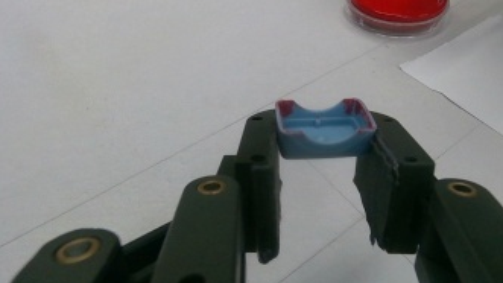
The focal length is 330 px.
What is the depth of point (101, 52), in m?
0.238
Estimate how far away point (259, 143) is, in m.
0.094
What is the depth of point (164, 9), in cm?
27.2
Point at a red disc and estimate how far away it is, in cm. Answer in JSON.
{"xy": [395, 5], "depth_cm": 24.8}
